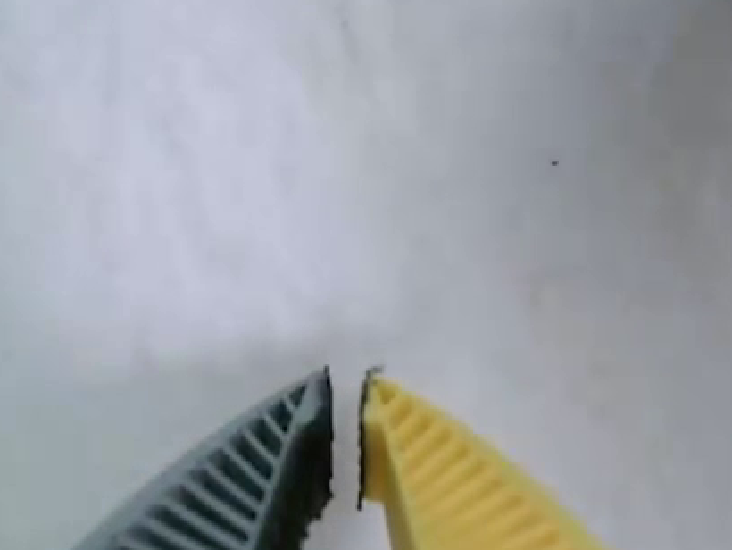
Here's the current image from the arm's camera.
How far apart are the counter @ (172,104) and the surface at (293,72) in real space, point to point?
A. 2.6cm
B. 1.4cm
C. 0.7cm
D. 0.4cm
-> A. 2.6cm
Guess how far the surface at (627,536) is from the lens.
A. 3.6cm
B. 15.2cm
C. 1.8cm
D. 7.4cm
-> B. 15.2cm
Judging by depth only, is the surface at (606,408) nearer to the viewer than the surface at (286,420)?
A. Yes
B. No
-> B. No
Taking depth into account, what's the distance between the surface at (188,222) and the surface at (286,199)?
A. 0.5cm
B. 2.0cm
C. 1.0cm
-> B. 2.0cm
